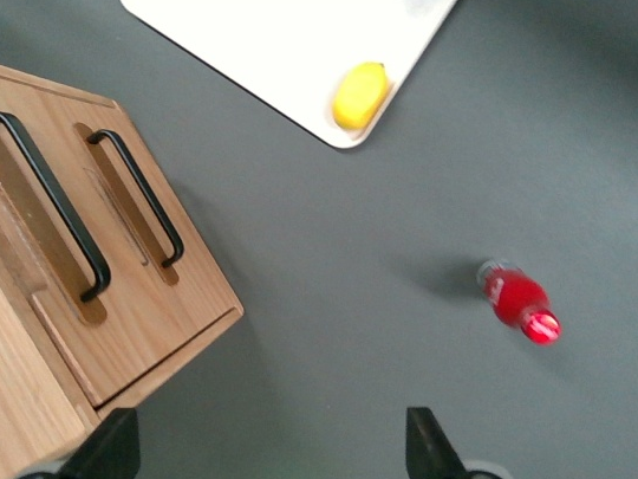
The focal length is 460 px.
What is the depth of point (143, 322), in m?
0.425
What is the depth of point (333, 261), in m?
0.601
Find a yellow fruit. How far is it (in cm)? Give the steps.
Pixel: (363, 90)
Opposite edges: (343, 128), (376, 63)
Size in pixels = sqrt((376 - 343)^2 + (128 - 63)^2) = 73 px
Actual size ≈ 7.9 cm
Distance = focal length * actual size / size in pixels = 460 * 7.9 / 73 = 49.8 cm
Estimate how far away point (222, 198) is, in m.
0.618
